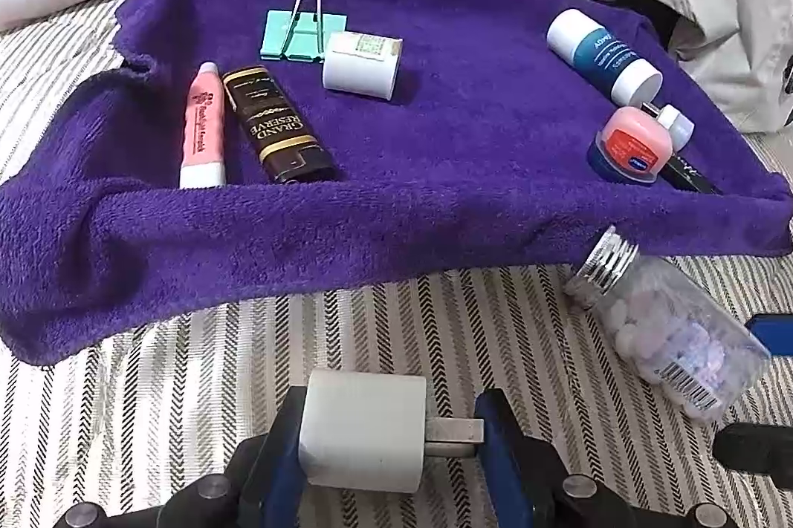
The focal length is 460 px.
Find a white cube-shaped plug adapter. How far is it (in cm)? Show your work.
Position in the image: (363, 430)
Edge pixels: (301, 426), (424, 435)
Span in pixels = sqrt((424 - 301)^2 + (435 - 426)^2) = 123 px
Physical span ≈ 2.8 cm
Distance from the camera = focal length * physical span / span in pixels = 460 * 2.8 / 123 = 10.5 cm
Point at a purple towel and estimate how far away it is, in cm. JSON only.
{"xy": [169, 252], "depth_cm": 11.9}
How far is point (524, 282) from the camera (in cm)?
16.5
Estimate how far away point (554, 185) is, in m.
0.142
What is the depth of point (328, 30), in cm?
20.5
